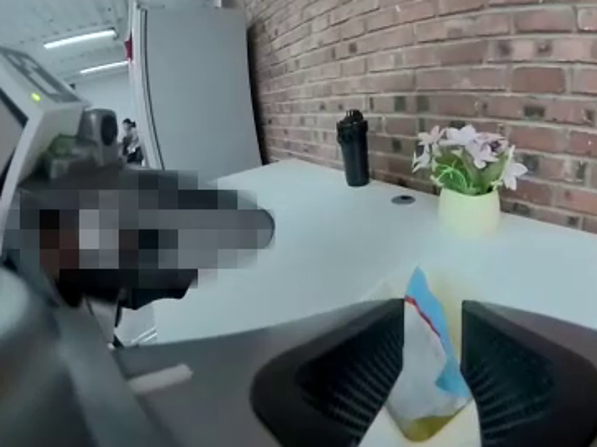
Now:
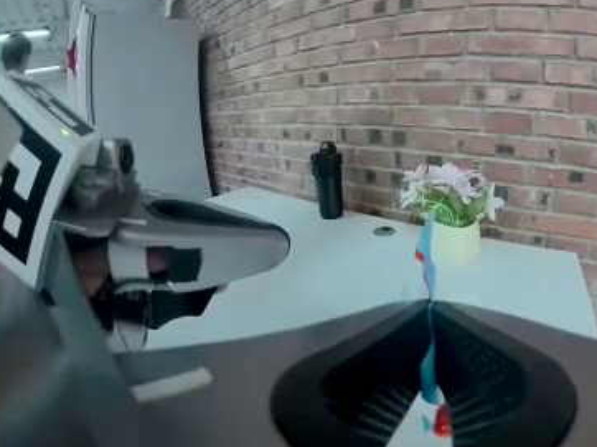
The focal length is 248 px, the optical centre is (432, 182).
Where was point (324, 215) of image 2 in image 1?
[350, 183]
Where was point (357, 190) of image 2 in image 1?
[384, 159]
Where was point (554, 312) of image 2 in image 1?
[571, 306]
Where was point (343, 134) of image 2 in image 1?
[371, 103]
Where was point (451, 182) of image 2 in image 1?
[463, 143]
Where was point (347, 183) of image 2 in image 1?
[374, 152]
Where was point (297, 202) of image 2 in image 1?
[329, 171]
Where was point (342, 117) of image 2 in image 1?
[370, 86]
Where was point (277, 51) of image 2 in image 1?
[313, 28]
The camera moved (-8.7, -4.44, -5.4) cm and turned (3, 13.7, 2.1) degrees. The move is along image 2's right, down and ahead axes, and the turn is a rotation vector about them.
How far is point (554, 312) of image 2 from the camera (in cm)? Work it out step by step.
Same point in image 1: (571, 306)
Lens distortion: too large to triangulate
Depth ≈ 36.0 cm
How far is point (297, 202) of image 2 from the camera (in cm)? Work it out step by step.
Same point in image 1: (329, 171)
Lens distortion: too large to triangulate
Depth ≈ 77.9 cm
